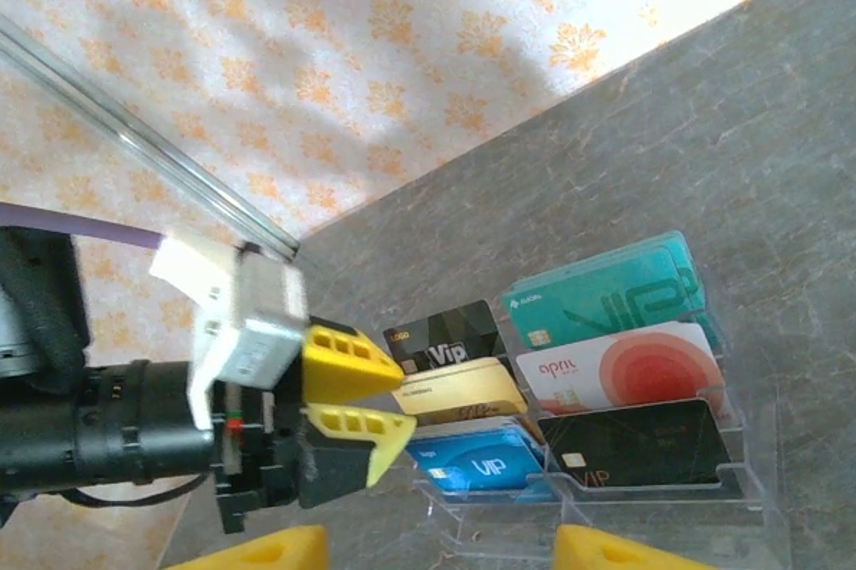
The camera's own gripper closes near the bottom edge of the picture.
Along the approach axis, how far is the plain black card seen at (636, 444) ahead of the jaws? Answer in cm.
14.8
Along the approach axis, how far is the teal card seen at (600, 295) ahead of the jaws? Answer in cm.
17.4
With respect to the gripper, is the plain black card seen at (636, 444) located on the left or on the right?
right
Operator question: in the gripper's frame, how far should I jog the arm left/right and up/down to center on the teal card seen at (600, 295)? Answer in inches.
right by 2.9, down by 0.9
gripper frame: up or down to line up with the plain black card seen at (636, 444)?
down
